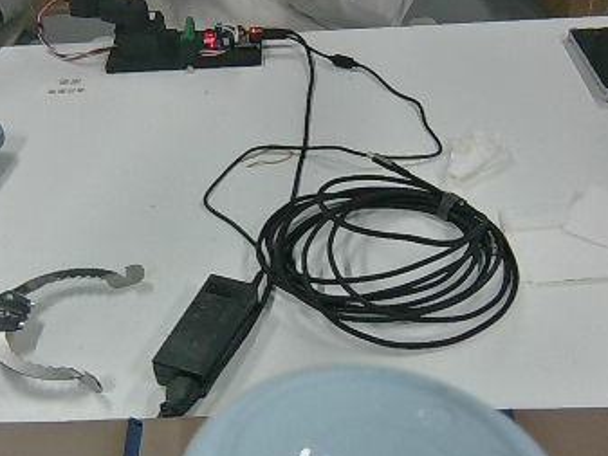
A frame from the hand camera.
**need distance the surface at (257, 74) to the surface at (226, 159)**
18.1 cm

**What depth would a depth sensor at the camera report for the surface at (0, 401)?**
65.5 cm

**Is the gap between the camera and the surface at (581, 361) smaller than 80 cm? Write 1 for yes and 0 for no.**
1

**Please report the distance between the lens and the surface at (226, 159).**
89.8 cm

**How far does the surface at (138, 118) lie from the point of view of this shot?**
97.1 cm

